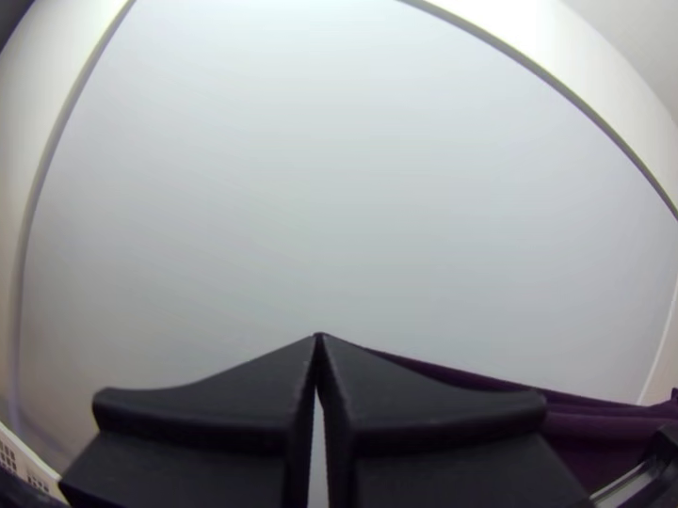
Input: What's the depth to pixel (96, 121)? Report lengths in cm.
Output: Somewhere near 51.0 cm.
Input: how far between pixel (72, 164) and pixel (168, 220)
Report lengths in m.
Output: I'd say 0.295 m.
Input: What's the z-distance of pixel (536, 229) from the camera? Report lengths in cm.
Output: 58.3 cm.
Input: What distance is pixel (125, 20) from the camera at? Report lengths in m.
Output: Estimated at 0.497 m.
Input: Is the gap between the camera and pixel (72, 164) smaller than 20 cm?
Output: No
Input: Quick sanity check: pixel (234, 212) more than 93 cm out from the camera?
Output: No
